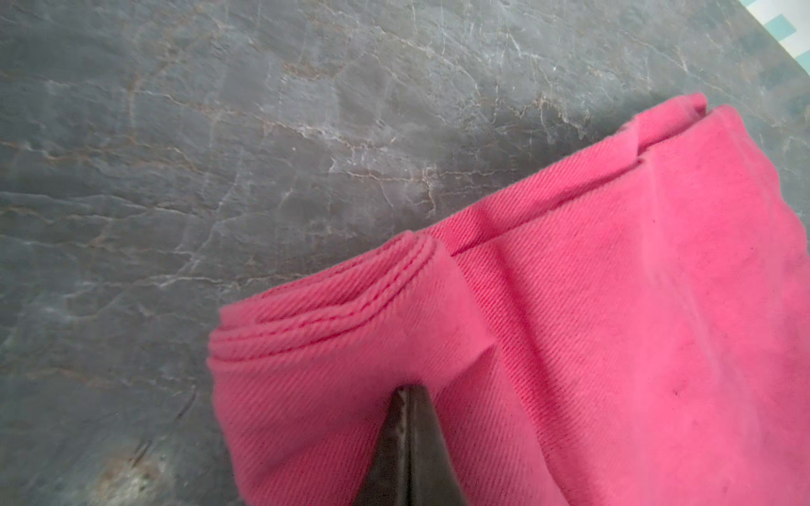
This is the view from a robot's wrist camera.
Question: Which ways, and how much each, should the gripper shift so its fingertips land on the cloth near <614, 306>? Report lengths in mm.
Answer: 91 mm right, 9 mm up, 38 mm forward

